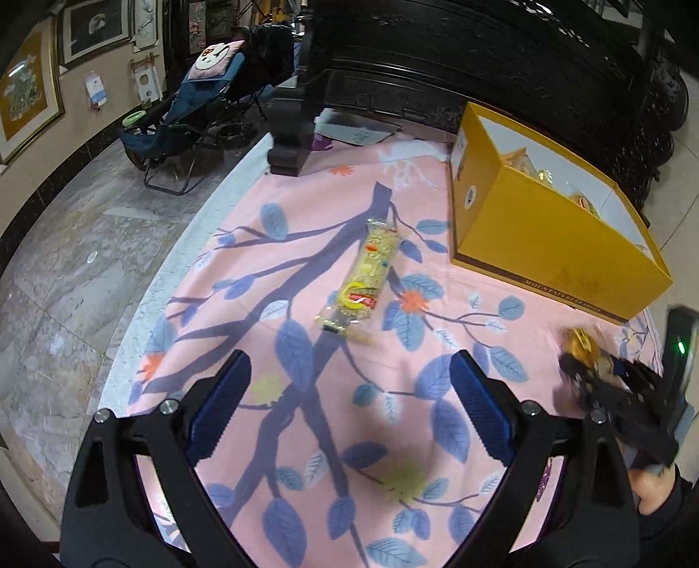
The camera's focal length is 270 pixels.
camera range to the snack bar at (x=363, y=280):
0.211 m.
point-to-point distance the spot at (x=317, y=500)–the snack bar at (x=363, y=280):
0.168 m.
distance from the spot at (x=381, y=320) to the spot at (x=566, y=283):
0.213 m.
